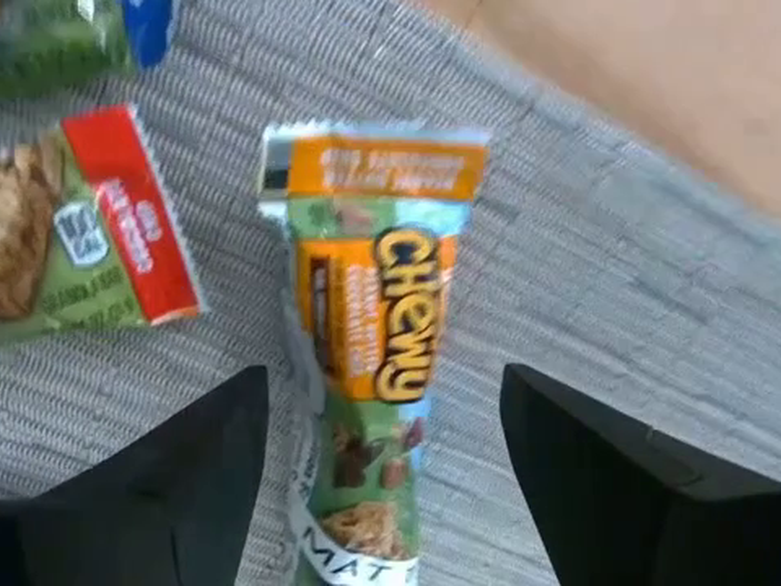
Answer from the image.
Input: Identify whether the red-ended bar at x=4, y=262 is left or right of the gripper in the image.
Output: Left
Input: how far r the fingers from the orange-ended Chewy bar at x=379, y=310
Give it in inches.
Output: 0.7 inches
